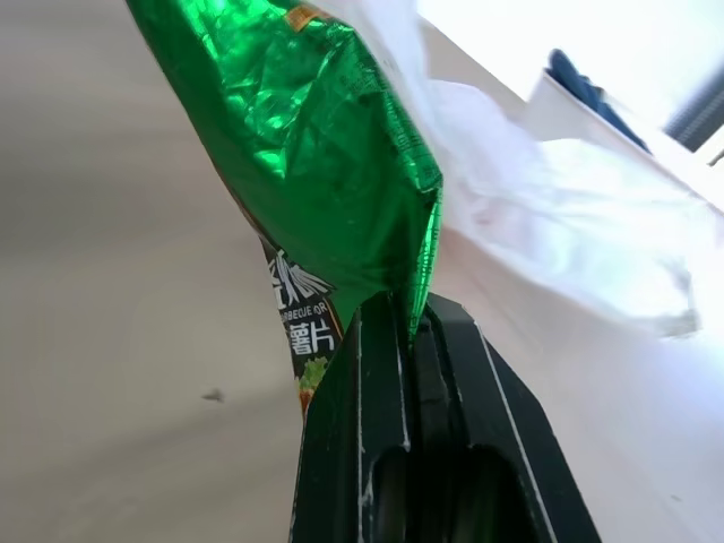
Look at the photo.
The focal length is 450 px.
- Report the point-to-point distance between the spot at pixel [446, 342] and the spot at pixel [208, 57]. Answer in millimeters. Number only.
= 81
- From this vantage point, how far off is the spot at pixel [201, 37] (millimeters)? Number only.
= 98
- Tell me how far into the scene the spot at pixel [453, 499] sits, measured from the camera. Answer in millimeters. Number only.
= 61
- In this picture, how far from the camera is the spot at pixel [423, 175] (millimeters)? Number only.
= 76
